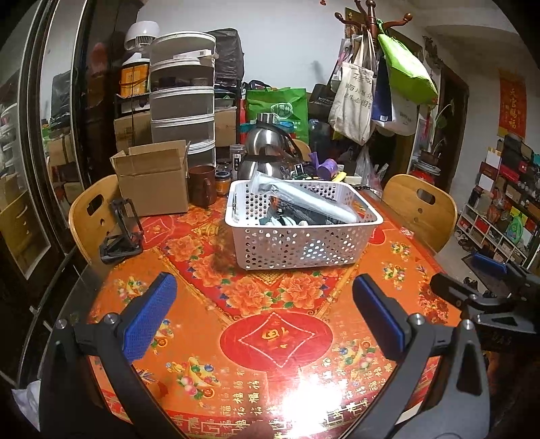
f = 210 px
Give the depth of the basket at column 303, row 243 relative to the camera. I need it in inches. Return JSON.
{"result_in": 14.0}

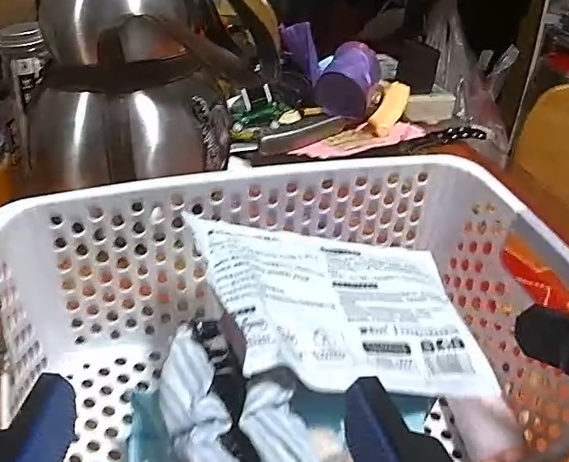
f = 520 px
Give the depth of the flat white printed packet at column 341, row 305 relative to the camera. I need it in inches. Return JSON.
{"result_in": 9.3}

